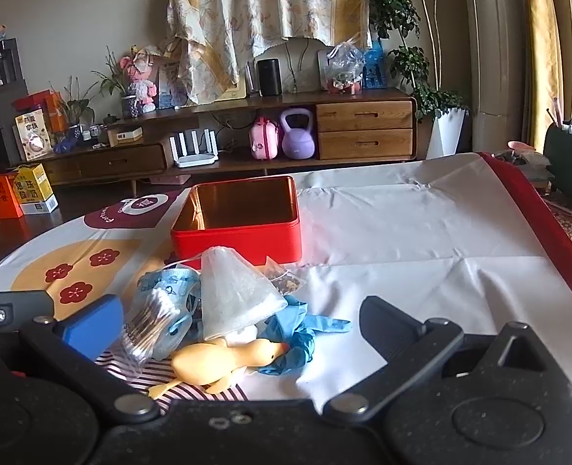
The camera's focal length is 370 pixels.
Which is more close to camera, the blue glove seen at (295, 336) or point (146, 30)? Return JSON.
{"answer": "blue glove seen at (295, 336)"}
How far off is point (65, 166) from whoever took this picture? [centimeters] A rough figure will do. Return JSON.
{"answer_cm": 196}
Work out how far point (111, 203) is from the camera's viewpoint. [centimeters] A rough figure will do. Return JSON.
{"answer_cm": 205}
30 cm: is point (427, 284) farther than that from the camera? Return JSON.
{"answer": true}
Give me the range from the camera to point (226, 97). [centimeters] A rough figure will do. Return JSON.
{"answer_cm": 199}
